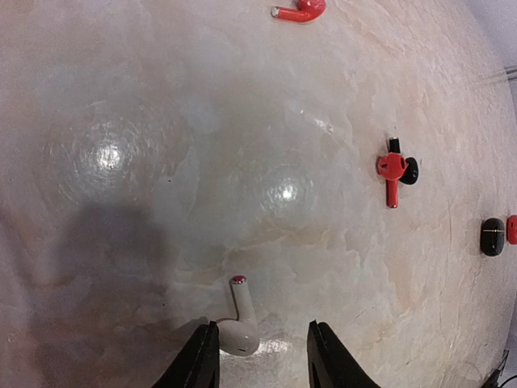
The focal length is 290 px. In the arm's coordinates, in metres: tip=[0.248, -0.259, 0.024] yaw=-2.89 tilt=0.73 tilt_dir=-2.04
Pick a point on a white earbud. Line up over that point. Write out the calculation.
White earbud: pixel (239, 339)
Going straight down, the gripper lands at: (244, 323)
Offset right in the image ≈ -0.004 m
Offset up in the image ≈ -0.006 m
Image right, in the arm's axes = (cos(yaw), sin(yaw)) = (cos(-2.89), sin(-2.89)) = (-0.969, -0.249)
Image up, in the arm's axes = (-sin(yaw), cos(yaw)) = (0.249, -0.969)
Move = offset right × image right + offset up × image up = -0.004 × (-0.969, -0.249) + (-0.006) × (0.249, -0.969) = (0.002, 0.007) m
Goal = tip + move = (0.248, -0.259) + (0.002, 0.007) = (0.250, -0.252) m
Length of the move = √(0.002² + 0.007²) = 0.007 m
Lined up to begin with (within 0.02 m)? 0.007 < 0.02, so yes
